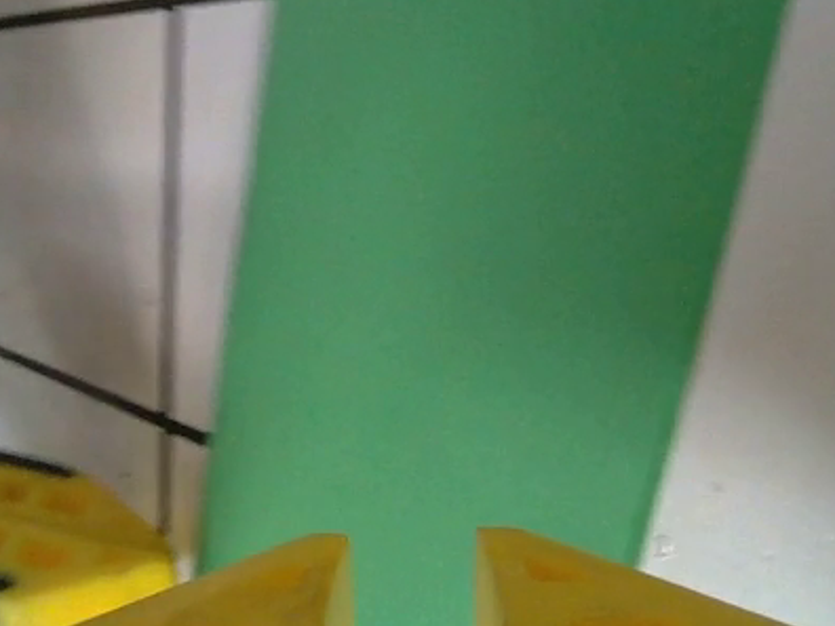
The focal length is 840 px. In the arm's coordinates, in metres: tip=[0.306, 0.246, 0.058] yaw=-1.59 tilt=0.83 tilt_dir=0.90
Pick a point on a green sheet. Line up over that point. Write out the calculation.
Green sheet: at (515, 81)
Spot straight below the gripper: (603, 489)
Gap right in the picture ≈ -0.012 m
Gap up in the picture ≈ 0.064 m
Picture right, in the arm's axes = (cos(yaw), sin(yaw)) = (cos(-1.59), sin(-1.59)) = (-0.019, -1.000)
Picture up, in the arm's axes = (-sin(yaw), cos(yaw)) = (1.000, -0.019)
Move = gap right × picture right + gap up × picture up = -0.012 × (-0.019, -1.000) + 0.064 × (1.000, -0.019) = (0.064, 0.011) m
Goal = tip + move = (0.306, 0.246) + (0.064, 0.011) = (0.370, 0.257) m
Length of the move = √(0.064² + 0.011²) = 0.065 m
Lined up before the move (within 0.02 m)? 0.065 ≥ 0.02, so no
